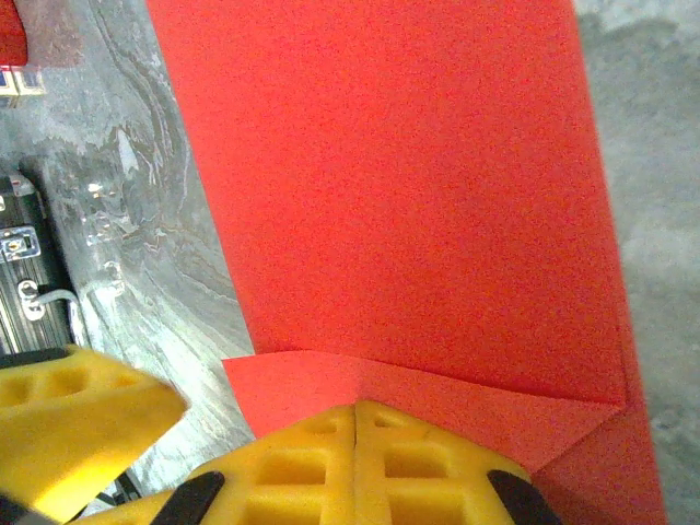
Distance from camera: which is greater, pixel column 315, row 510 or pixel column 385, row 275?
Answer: pixel column 385, row 275
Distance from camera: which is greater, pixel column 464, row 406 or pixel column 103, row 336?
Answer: pixel column 103, row 336
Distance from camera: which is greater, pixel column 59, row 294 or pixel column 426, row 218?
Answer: pixel column 59, row 294
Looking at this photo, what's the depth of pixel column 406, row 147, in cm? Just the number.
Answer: 6.7
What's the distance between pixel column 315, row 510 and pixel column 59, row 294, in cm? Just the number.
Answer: 40.7
